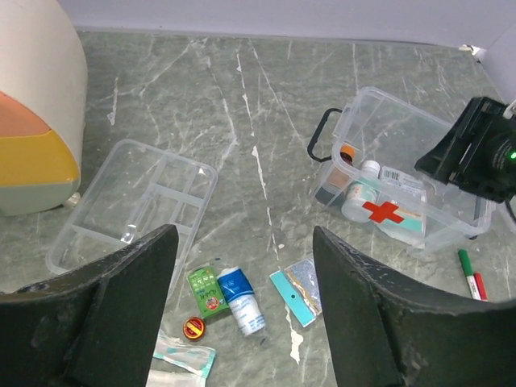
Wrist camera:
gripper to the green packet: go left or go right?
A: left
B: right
A: left
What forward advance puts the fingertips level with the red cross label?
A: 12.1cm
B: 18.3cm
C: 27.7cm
B: 18.3cm
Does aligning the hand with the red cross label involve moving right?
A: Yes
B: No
A: Yes
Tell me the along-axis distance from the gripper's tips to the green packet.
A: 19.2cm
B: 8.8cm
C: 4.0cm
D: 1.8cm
B: 8.8cm
